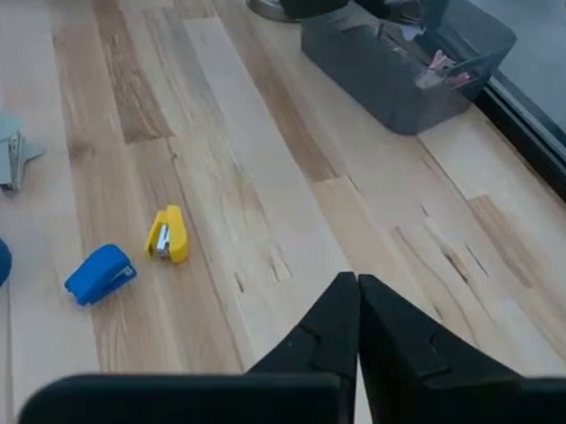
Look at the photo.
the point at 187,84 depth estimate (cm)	42.4
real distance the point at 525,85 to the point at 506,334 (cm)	221.3
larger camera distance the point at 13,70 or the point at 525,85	point at 525,85
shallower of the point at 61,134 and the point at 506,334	point at 506,334
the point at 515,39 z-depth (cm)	37.9
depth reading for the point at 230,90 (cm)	42.4
